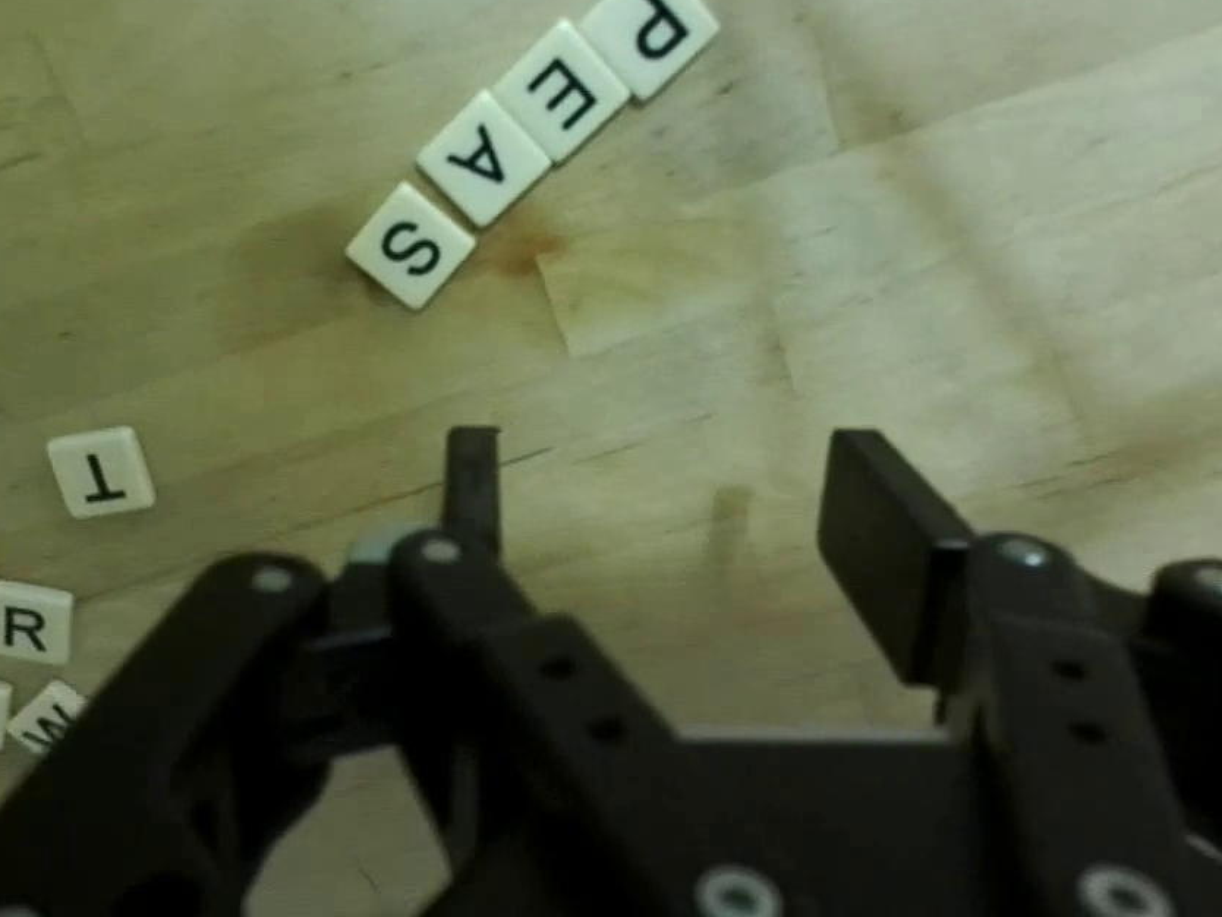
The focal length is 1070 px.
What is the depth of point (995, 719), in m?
0.092
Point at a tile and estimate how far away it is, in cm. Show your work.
Pixel: (409, 248)
Edge pixels: (373, 216), (448, 278)
Size in the image = √((448 − 373)² + (278 − 216)²) = 97 px
Real size ≈ 1.9 cm
Distance from the camera = focal length × real size / size in the image = 1070 × 1.9 / 97 = 21.0 cm
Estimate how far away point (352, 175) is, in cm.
20.7
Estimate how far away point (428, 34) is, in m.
0.197
